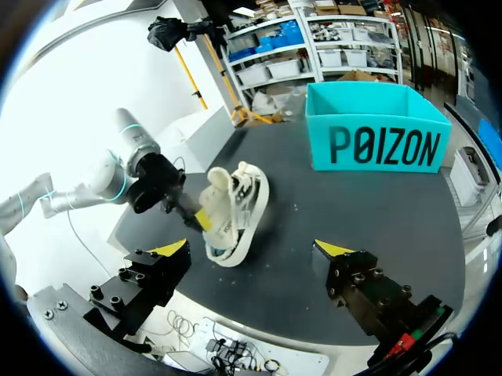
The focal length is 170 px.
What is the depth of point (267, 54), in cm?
164.8
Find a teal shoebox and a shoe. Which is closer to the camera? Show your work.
Teal shoebox: at (366, 125), depth ~ 26.4 cm
Shoe: at (234, 201), depth ~ 30.4 cm
Comparison: 26.4 < 30.4
Closer to the camera: teal shoebox
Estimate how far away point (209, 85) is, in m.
1.956
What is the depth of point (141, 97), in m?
1.257
